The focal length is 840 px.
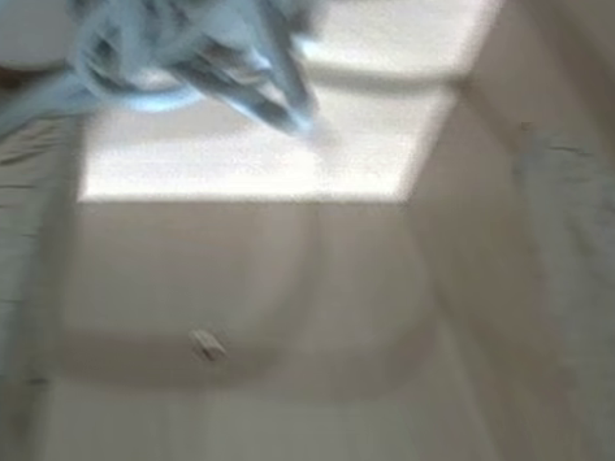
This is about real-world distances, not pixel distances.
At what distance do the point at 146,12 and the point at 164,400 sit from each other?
0.366 feet

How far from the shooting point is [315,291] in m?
0.254

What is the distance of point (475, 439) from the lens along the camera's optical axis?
9.32 inches

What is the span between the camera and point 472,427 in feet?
0.784

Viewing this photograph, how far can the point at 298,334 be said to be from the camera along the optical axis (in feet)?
0.800

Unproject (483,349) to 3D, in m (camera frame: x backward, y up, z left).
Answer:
(-0.244, -0.034, -0.049)

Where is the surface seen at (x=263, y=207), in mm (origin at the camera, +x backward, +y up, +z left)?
(-269, 8, 15)

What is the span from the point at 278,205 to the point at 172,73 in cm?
11.0

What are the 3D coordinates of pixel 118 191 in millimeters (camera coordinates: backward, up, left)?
(-254, 12, 59)

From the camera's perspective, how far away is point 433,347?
0.252 meters

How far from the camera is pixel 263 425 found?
224 mm

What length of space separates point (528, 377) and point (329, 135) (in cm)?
9.1

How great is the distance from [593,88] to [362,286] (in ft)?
0.306

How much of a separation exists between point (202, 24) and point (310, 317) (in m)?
0.115

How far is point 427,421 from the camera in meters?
0.237

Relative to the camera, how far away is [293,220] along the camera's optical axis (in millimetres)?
269

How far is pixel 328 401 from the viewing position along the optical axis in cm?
23.3

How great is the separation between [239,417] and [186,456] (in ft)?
0.060
